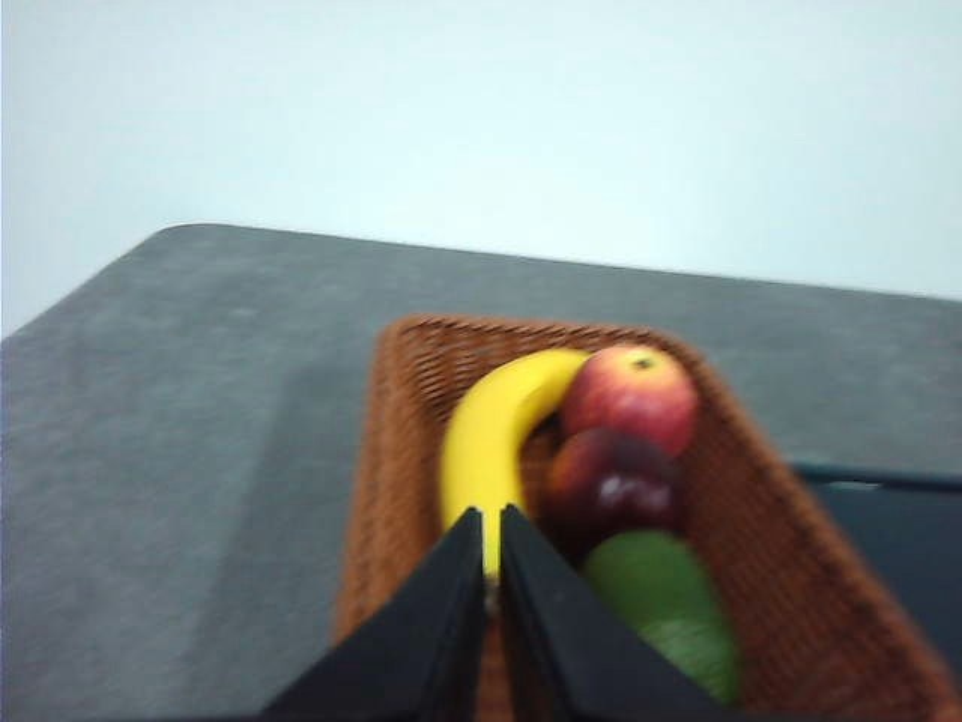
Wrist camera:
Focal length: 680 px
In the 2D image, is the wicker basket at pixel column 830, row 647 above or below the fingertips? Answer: Below.
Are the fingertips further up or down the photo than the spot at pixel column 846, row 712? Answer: Up.
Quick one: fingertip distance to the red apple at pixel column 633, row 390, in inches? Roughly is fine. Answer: 9 inches.
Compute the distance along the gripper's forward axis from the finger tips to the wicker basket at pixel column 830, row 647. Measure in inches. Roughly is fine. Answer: 4 inches.
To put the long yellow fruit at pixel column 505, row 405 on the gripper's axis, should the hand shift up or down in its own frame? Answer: Down.
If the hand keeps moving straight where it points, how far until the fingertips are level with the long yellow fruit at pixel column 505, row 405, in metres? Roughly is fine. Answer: 0.22 metres.
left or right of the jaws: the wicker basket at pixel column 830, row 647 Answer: Right.
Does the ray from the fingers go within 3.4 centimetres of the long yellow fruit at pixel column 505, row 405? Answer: No.
